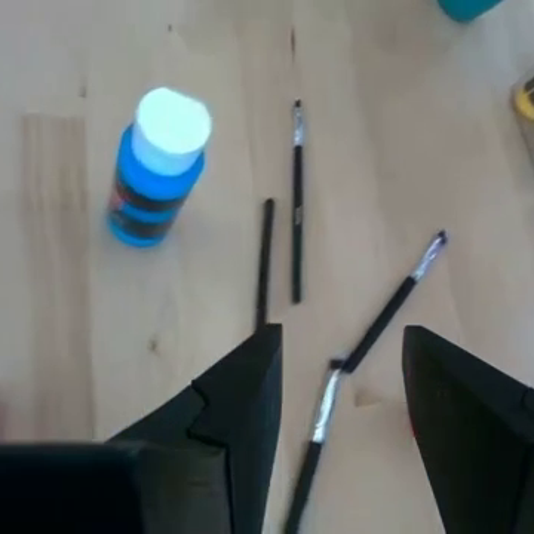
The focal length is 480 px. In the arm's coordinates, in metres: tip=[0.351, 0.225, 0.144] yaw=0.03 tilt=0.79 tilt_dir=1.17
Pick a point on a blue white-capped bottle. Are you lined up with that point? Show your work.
Blue white-capped bottle: pixel (165, 138)
Going straight down, the gripper lands at: (204, 394)
Error right in the picture ≈ -0.041 m
Error up in the picture ≈ 0.081 m
Picture right, in the arm's axes = (cos(yaw), sin(yaw)) = (cos(0.03), sin(0.03)) = (1.000, 0.030)
Picture up, in the arm's axes = (-sin(yaw), cos(yaw)) = (-0.030, 1.000)
Move = error right * picture right + error up * picture up = -0.041 * (1.000, 0.030) + 0.081 * (-0.030, 1.000) = (-0.043, 0.080) m
New position = tip + move = (0.351, 0.225) + (-0.043, 0.080) = (0.308, 0.305) m
Distance to move = sqrt((-0.043)^2 + 0.080^2) = 0.091 m
Lined up (within 0.02 m)? 0.091 >= 0.02, so no
